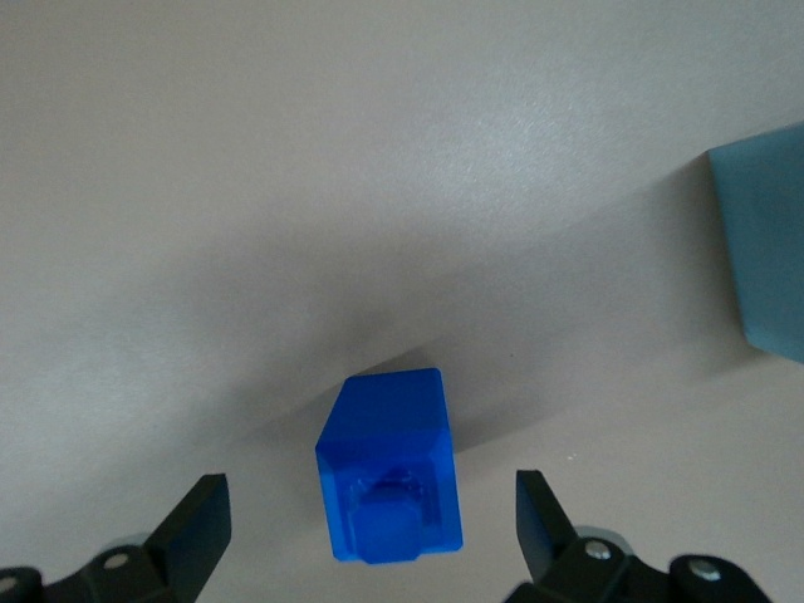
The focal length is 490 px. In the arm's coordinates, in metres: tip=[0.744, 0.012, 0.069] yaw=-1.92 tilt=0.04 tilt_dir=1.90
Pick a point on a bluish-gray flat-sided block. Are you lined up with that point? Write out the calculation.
Bluish-gray flat-sided block: pixel (758, 170)
Spot straight below the gripper: (378, 461)
Offset right in the image ≈ 0.142 m
Offset up in the image ≈ 0.095 m
Image right, in the arm's axes = (cos(yaw), sin(yaw)) = (cos(-1.92), sin(-1.92)) = (-0.342, -0.940)
Image up, in the arm's axes = (-sin(yaw), cos(yaw)) = (0.940, -0.342)
Move = offset right × image right + offset up × image up = 0.142 × (-0.342, -0.940) + 0.095 × (0.940, -0.342) = (0.041, -0.166) m
Goal = tip + move = (0.744, 0.012) + (0.041, -0.166) = (0.785, -0.154) m
Length of the move = √(0.041² + (-0.166)²) = 0.171 m
Lined up (within 0.02 m)? 0.171 ≥ 0.02, so no
